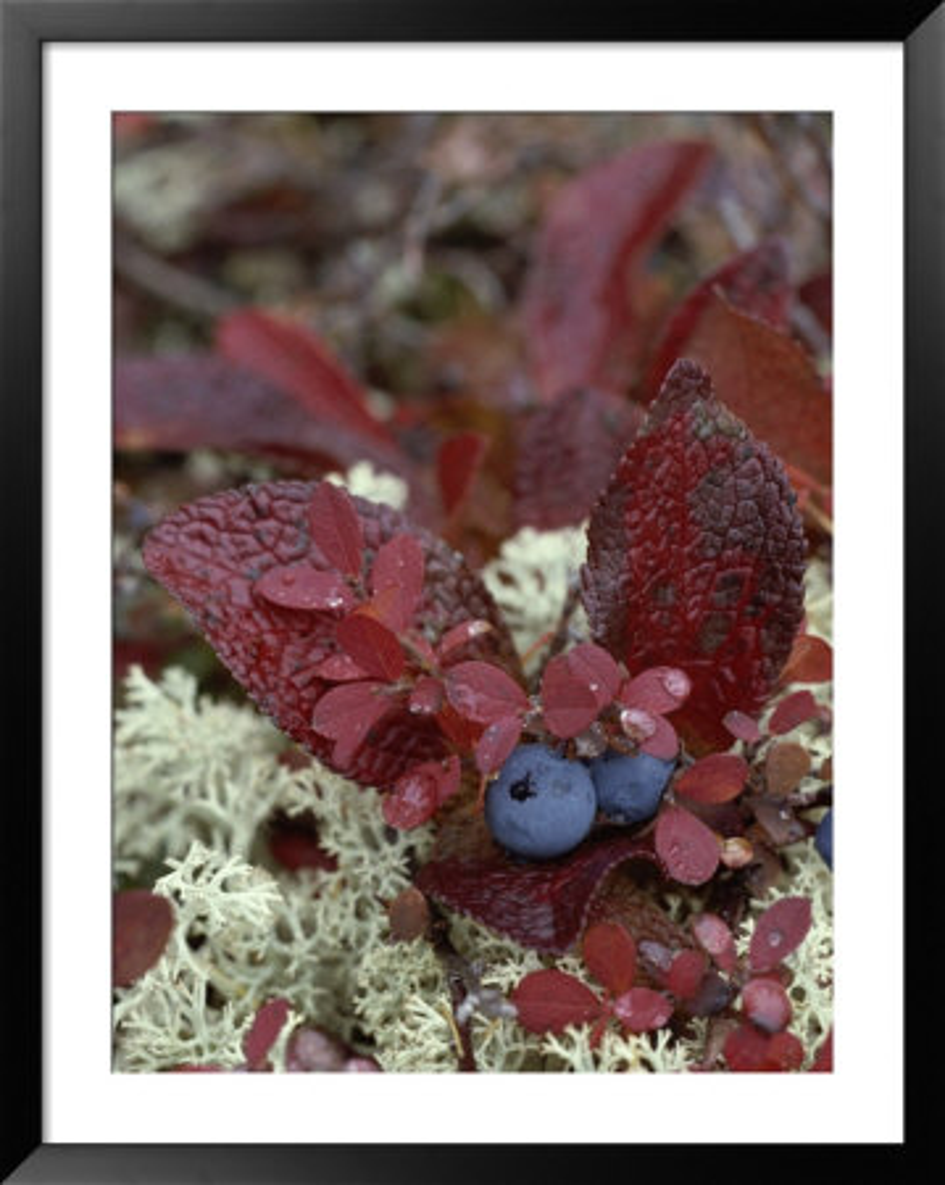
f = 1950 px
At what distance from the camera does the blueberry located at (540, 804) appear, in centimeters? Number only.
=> 15
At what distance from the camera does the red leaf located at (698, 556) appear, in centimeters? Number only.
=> 16
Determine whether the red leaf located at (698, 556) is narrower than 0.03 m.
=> Yes
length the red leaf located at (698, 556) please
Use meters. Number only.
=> 0.03
